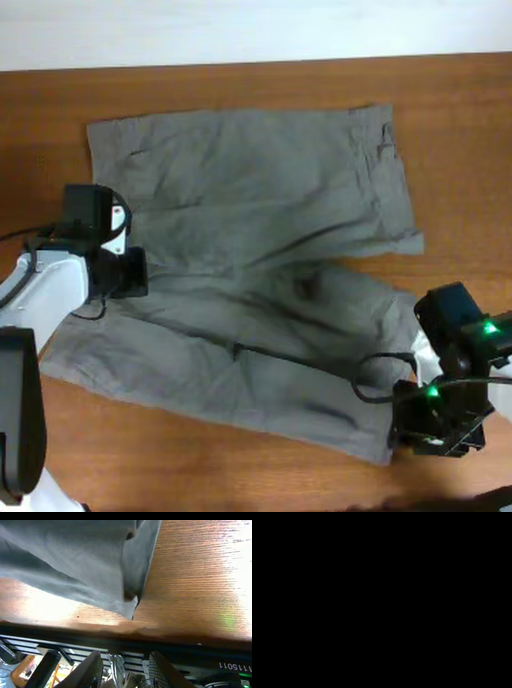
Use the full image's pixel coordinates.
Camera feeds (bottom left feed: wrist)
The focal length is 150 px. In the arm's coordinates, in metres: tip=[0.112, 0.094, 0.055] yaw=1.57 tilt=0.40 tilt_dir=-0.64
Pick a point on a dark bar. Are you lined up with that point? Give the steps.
Dark bar: pixel (247, 670)
Going straight down, the gripper lands at: (143, 592)
Offset right in the picture ≈ 0.108 m
Offset up in the picture ≈ -0.056 m
Picture right, in the arm's axes = (cos(yaw), sin(yaw)) = (cos(1.57), sin(1.57)) = (0.001, 1.000)
Picture up, in the arm's axes = (-sin(yaw), cos(yaw)) = (-1.000, 0.001)
Move = offset right × picture right + offset up × picture up = 0.108 × (0.001, 1.000) + (-0.056) × (-1.000, 0.001) = (0.056, 0.108) m
Target = tip + move = (0.112, 0.094) + (0.056, 0.108) = (0.168, 0.202) m
Length of the move = √(0.056² + 0.108²) = 0.122 m
Lined up (within 0.02 m)? 0.122 ≥ 0.02, so no
